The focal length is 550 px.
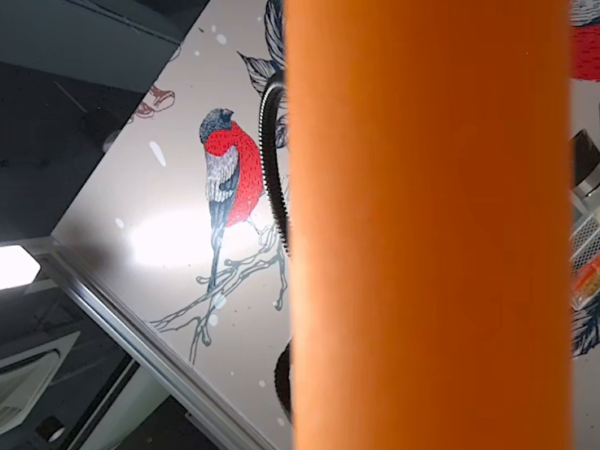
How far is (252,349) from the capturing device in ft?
2.817

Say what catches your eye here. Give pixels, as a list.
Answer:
- paper (428, 316)

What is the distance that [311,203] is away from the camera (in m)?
0.064

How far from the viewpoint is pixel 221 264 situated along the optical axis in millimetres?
869

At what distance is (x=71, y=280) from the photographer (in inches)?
36.19

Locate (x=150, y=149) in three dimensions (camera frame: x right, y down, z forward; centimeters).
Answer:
(-20.6, -9.8, 89.6)

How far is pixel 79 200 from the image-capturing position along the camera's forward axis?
946 millimetres

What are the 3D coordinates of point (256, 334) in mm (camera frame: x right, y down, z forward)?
(-59, 157, 855)

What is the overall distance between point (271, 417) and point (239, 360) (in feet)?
0.313

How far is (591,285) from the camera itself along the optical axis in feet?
1.905

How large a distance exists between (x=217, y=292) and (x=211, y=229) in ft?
0.289

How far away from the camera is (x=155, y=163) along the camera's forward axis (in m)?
0.895

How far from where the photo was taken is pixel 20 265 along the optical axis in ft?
2.744
